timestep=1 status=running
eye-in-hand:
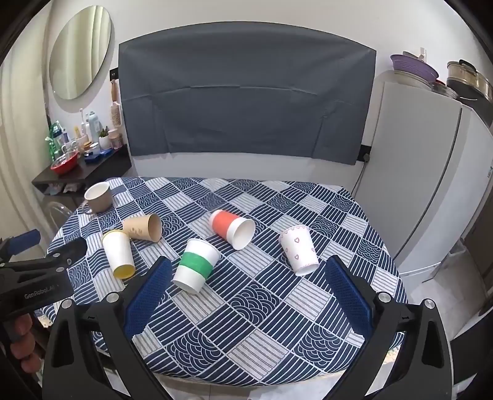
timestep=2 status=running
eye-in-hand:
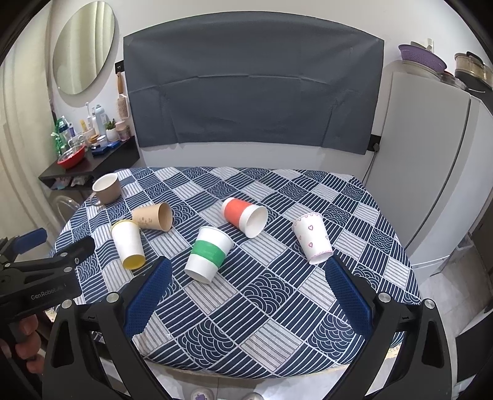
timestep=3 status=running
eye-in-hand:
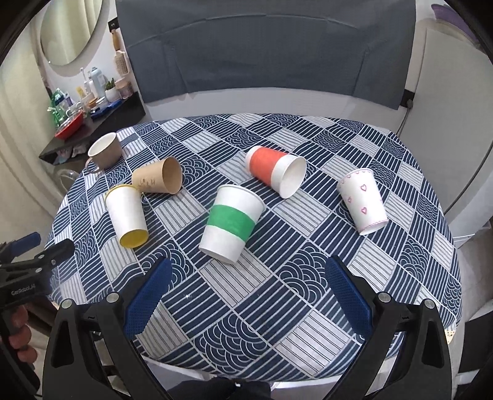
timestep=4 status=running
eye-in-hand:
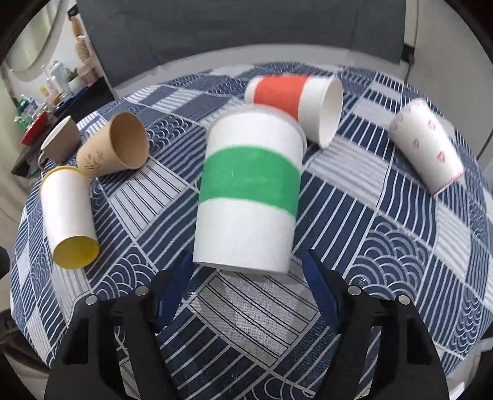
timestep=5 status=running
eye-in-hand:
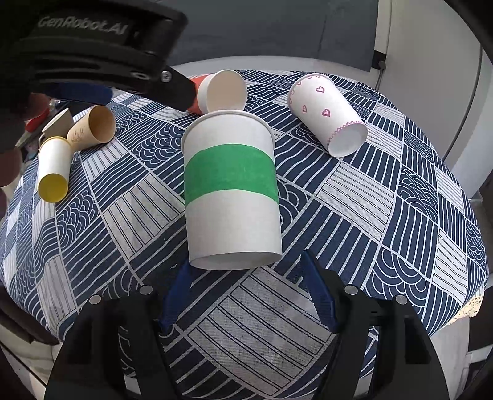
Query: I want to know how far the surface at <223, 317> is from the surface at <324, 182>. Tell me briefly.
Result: My estimate is 144 mm.
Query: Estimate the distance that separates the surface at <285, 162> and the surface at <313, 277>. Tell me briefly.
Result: Just about 126 mm.
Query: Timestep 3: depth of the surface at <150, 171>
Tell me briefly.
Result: Approximately 302 mm.
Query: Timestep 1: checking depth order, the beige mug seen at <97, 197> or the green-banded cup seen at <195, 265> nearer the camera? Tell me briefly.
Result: That would be the green-banded cup.
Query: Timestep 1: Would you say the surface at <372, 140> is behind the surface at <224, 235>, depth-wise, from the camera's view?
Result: Yes.
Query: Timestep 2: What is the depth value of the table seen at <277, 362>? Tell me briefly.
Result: That's 213 mm.
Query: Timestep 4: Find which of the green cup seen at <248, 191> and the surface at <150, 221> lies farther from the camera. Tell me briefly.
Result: the surface at <150, 221>
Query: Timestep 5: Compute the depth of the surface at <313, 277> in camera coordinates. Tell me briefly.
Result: Approximately 92 mm.
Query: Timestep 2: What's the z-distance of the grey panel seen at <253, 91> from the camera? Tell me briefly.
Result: 670 mm, roughly.
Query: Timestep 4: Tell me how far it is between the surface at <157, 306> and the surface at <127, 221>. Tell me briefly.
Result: Straight line: 122 mm.
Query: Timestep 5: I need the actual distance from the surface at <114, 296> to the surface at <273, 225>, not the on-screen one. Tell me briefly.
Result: About 135 mm apart.
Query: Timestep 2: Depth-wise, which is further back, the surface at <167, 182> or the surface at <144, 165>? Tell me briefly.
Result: The surface at <144, 165> is deeper.
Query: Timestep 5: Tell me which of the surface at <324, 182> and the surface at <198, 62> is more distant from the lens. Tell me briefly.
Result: It would be the surface at <198, 62>.
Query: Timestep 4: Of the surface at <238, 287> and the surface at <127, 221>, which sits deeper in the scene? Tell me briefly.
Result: The surface at <127, 221> lies farther out.
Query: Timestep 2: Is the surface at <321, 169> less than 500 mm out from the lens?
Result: No.
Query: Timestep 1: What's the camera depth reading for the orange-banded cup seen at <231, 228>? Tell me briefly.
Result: About 391 mm.
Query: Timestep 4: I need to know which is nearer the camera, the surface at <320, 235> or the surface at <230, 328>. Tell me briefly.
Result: It's the surface at <230, 328>.
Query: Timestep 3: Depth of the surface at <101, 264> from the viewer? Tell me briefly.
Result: Close to 257 mm.
